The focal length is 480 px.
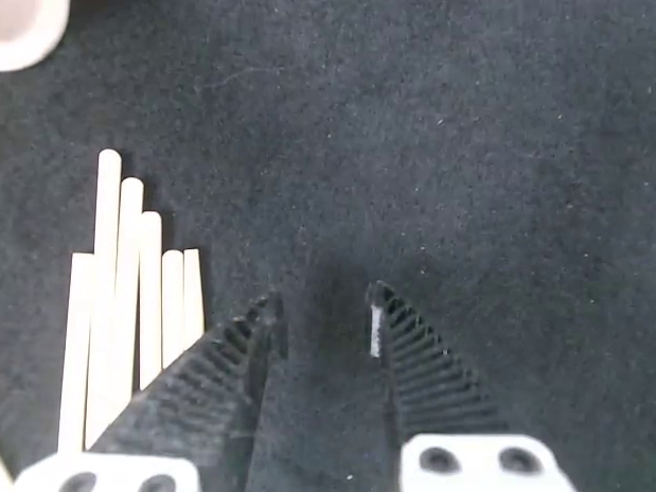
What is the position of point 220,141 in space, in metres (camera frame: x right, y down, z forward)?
(-0.032, -0.031, 0.144)

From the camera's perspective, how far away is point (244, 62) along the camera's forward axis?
14.4cm

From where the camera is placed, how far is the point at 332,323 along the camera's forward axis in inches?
5.78

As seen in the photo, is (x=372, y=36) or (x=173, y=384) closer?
(x=173, y=384)

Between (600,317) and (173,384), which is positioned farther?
(600,317)

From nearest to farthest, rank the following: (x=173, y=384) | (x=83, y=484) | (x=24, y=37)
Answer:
(x=83, y=484)
(x=173, y=384)
(x=24, y=37)

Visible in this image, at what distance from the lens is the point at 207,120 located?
0.144 meters

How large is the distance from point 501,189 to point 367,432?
8.5cm

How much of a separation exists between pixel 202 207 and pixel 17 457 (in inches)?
3.59

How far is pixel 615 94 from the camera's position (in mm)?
152

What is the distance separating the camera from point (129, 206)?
0.140 meters

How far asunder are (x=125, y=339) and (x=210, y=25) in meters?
0.096

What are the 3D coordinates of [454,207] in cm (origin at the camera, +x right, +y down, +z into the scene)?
(3.9, -1.2, 14.9)

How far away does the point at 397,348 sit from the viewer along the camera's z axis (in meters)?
0.109

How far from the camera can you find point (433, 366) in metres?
0.104

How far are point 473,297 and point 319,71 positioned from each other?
84 mm

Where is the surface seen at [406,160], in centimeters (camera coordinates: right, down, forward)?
(2.4, -2.6, 14.8)

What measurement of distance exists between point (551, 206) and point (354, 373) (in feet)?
0.263

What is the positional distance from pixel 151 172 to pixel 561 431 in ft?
0.487

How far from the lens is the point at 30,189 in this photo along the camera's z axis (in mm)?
141

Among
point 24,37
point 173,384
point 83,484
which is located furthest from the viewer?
point 24,37

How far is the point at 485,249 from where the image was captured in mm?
150
